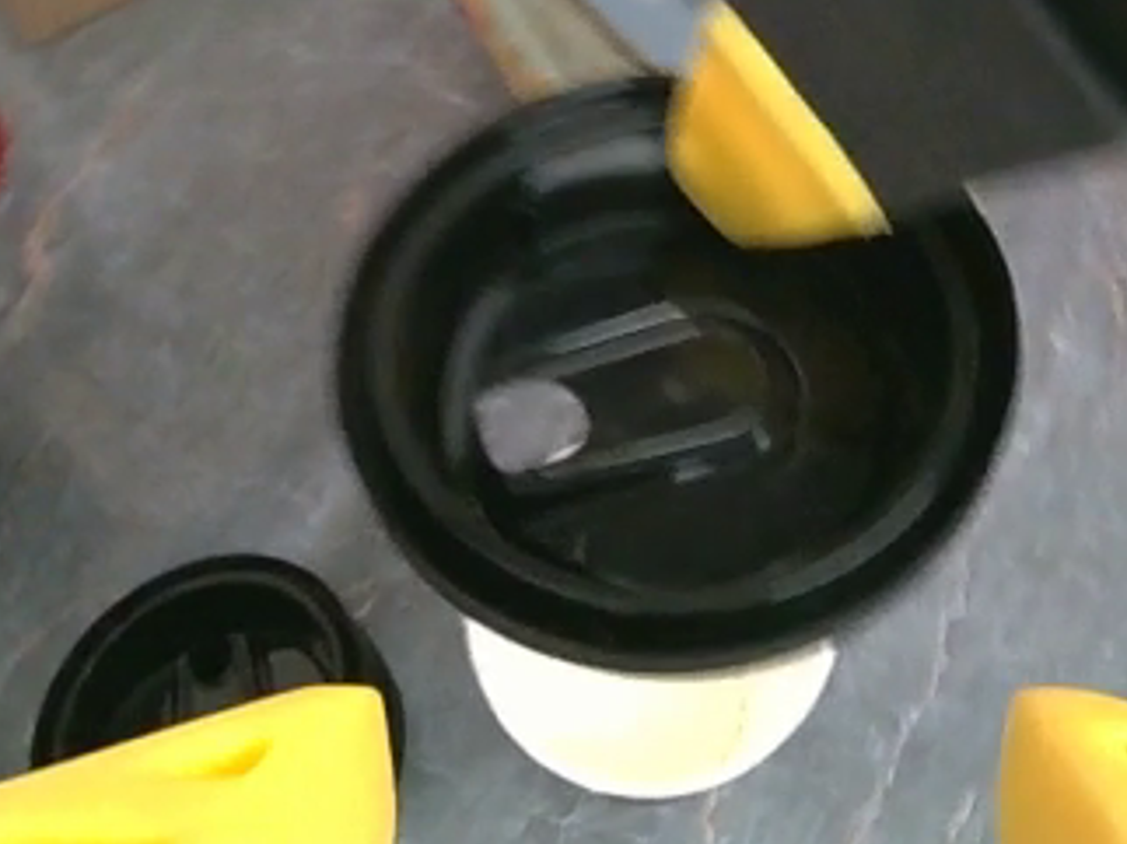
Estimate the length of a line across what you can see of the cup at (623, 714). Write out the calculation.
True span: about 7.1 cm
Endpoints: (490, 706), (801, 725)
Span in the image = sqrt((801 - 490)^2 + (725 - 706)^2) = 312 px
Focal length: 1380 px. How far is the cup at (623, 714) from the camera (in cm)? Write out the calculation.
Distance = focal length * true span / span in the image = 1380 * 7.1 / 312 = 31.4 cm
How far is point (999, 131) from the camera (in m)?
0.168
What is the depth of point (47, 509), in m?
0.446
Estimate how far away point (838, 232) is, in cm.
18.3
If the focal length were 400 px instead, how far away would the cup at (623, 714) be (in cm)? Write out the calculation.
Distance = focal length * true span / span in the image = 400 * 7.1 / 312 = 9.1 cm
